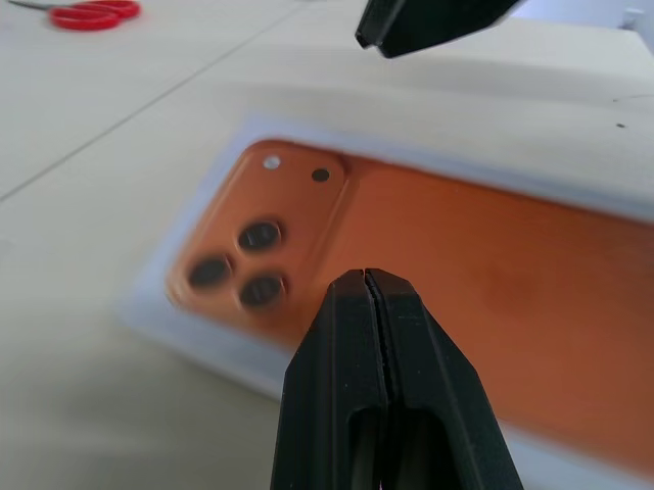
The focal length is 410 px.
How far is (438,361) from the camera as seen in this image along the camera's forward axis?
0.06m

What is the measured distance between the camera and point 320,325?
70mm

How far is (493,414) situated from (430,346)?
1.3 cm

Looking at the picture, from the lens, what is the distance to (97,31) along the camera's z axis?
0.39 metres

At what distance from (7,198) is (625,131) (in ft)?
1.27

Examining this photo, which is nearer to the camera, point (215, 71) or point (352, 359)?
point (352, 359)

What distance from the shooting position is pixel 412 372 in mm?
61

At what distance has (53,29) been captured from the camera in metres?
0.39

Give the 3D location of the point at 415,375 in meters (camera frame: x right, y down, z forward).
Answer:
(0.013, 0.019, 0.060)

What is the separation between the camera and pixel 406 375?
0.06 meters

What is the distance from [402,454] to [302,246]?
0.08 meters

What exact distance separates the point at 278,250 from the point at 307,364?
7.5cm

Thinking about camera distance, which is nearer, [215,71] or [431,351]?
[431,351]

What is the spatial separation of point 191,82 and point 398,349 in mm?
309

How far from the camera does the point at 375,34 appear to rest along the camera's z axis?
11.6 cm

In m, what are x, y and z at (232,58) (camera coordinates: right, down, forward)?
(-0.083, -0.165, 0.350)

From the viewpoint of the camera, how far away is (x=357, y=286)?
8.0cm

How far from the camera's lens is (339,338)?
0.216 ft

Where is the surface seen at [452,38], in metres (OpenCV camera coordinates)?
(0.037, -0.062, 0.118)
